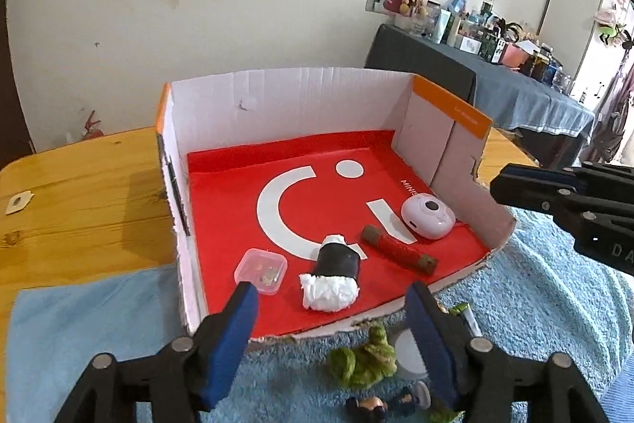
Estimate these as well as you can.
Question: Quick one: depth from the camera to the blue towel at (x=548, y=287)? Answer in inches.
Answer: 9.7

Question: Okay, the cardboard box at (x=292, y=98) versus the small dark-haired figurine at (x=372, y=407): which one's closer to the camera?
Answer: small dark-haired figurine

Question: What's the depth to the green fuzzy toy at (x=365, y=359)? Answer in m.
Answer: 0.170

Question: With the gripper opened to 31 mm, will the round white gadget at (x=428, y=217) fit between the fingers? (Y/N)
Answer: N

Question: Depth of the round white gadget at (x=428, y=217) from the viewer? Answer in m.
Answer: 0.267

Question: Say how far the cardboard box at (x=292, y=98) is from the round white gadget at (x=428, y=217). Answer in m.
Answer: 0.185

